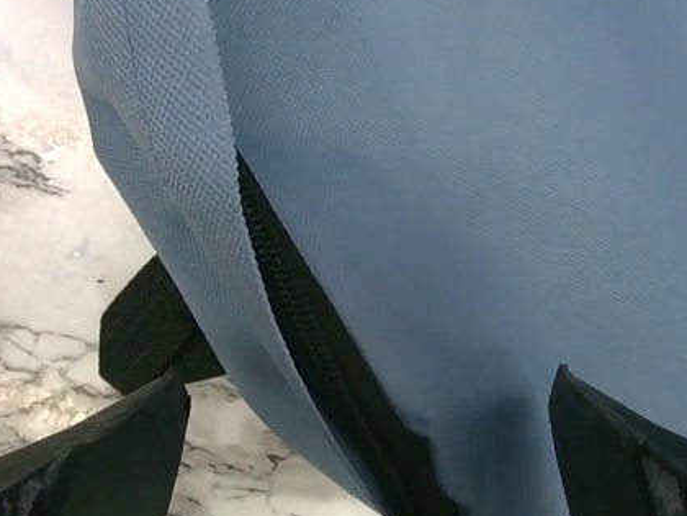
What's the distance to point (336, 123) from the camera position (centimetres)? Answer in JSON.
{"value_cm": 17.9}

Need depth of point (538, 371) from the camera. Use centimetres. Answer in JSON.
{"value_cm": 18.6}

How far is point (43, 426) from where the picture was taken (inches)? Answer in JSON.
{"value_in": 7.9}

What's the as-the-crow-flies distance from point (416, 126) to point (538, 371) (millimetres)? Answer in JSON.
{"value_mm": 80}

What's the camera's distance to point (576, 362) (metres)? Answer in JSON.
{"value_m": 0.195}

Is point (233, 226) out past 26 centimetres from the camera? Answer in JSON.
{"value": false}

